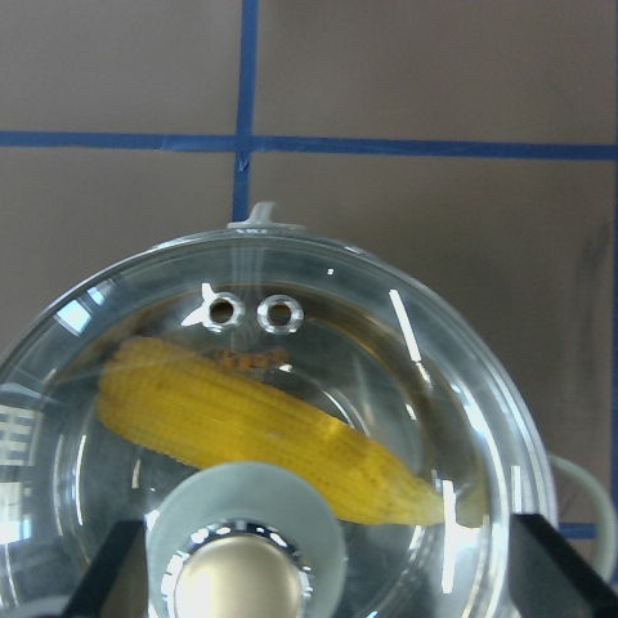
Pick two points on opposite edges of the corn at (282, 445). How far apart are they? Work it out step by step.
Real span ≈ 16.7 cm
Edges: (103, 372), (442, 511)
Apparent span = √((442 − 103)² + (511 − 372)²) = 366 px
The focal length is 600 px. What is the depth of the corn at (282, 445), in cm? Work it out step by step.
Distance from the camera = focal length × real span ÷ apparent span = 600 × 16.7 ÷ 366 = 27.4 cm
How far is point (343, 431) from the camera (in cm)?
27.9
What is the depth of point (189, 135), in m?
0.374
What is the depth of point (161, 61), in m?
0.375
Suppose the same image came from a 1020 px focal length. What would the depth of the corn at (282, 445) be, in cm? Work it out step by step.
Distance from the camera = focal length × real span ÷ apparent span = 1020 × 16.7 ÷ 366 = 46.5 cm
